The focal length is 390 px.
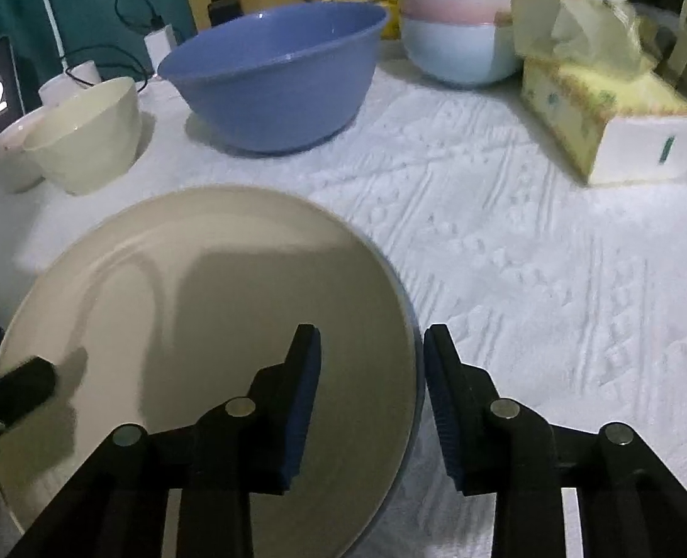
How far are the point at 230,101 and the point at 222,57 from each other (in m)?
0.113

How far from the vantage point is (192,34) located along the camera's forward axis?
1.358ft

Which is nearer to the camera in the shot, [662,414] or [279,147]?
[662,414]

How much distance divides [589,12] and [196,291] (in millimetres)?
276

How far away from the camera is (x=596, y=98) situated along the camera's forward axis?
0.165 metres

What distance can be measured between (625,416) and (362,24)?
11.53 inches

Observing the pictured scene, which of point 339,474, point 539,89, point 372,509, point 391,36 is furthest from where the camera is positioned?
point 391,36

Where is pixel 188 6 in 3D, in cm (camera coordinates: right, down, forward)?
(-21.4, -34.8, 38.8)

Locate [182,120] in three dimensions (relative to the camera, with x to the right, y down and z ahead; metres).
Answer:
(-0.163, -0.152, 0.338)

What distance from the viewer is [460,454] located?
69 millimetres

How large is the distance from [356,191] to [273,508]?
0.174 meters

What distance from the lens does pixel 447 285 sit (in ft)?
0.564

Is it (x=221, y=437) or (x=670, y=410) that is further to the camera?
(x=670, y=410)

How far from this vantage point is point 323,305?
155mm

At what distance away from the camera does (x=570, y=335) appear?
143 mm

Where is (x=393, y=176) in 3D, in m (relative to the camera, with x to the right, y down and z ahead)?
(0.030, -0.062, 0.228)

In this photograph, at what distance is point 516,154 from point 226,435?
0.232 meters

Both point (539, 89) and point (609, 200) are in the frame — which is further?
point (539, 89)

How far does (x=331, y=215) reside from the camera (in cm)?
15.6

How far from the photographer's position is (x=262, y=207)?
0.177 m

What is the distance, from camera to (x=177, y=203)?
0.187 meters

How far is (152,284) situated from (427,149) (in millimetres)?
187

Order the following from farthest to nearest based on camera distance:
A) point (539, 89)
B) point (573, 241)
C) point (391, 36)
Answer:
point (391, 36) → point (539, 89) → point (573, 241)
